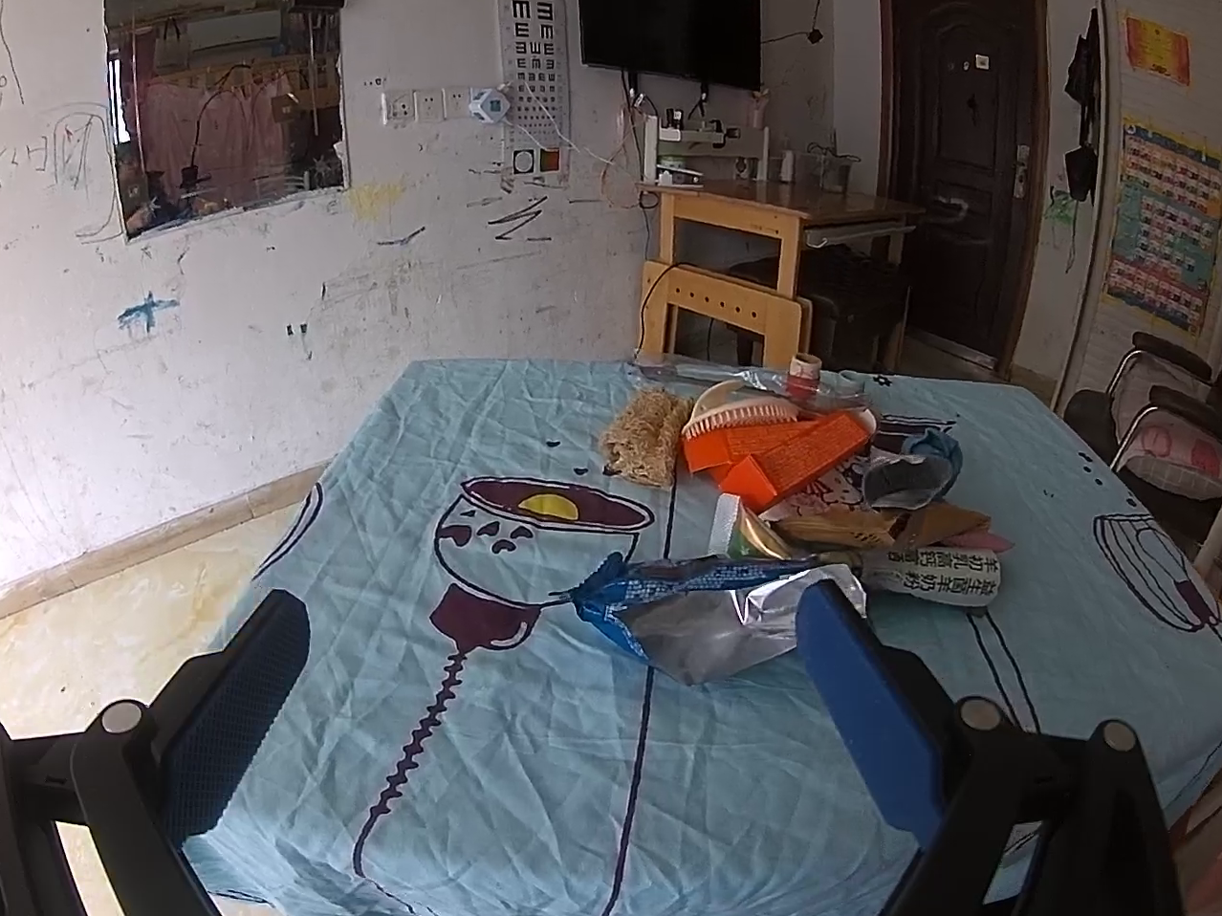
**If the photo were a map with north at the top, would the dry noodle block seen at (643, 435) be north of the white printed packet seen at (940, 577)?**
Yes.

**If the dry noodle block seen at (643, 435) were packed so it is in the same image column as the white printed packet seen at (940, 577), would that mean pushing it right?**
Yes.

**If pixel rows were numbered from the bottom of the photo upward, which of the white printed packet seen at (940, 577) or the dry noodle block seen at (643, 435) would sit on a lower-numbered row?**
The white printed packet.

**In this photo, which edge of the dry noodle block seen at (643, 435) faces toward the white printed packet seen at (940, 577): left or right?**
Right.

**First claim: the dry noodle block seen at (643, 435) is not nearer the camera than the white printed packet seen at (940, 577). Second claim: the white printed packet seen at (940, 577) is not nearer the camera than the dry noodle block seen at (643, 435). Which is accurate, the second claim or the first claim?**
The first claim.

